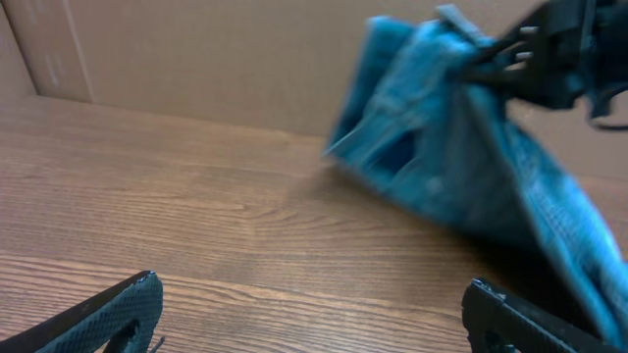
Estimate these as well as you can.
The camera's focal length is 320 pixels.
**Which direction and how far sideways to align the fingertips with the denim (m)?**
0.126 m right

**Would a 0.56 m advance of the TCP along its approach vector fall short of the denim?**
no

